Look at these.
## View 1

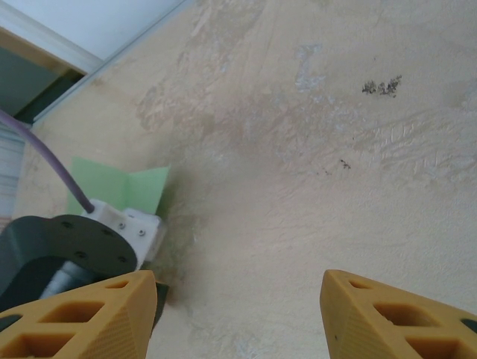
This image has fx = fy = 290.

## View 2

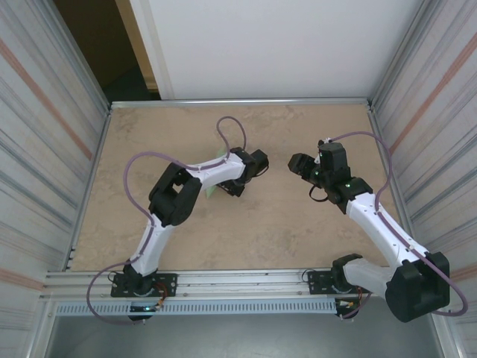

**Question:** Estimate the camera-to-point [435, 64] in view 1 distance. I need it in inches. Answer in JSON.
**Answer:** {"estimate_in": 9.2}

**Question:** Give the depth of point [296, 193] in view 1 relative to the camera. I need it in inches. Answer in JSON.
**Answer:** {"estimate_in": 11.0}

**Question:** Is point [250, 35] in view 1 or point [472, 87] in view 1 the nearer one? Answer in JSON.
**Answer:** {"estimate": "point [472, 87] in view 1"}

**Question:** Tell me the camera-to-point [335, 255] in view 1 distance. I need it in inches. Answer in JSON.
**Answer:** {"estimate_in": 9.7}

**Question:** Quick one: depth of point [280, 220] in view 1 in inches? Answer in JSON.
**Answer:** {"estimate_in": 11.1}

